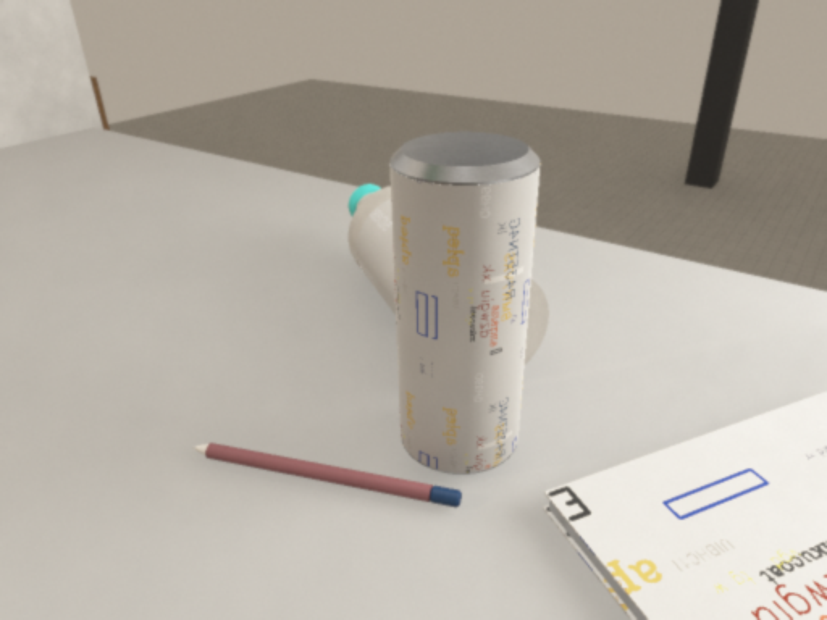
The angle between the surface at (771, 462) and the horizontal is 0 degrees.
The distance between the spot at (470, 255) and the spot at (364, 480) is 107 millimeters.
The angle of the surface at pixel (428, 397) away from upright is 0 degrees.
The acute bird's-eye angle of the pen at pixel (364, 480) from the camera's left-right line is 16 degrees.
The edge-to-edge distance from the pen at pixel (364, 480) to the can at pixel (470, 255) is 9 millimeters.
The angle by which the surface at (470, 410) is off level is 90 degrees.
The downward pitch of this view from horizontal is 30 degrees.
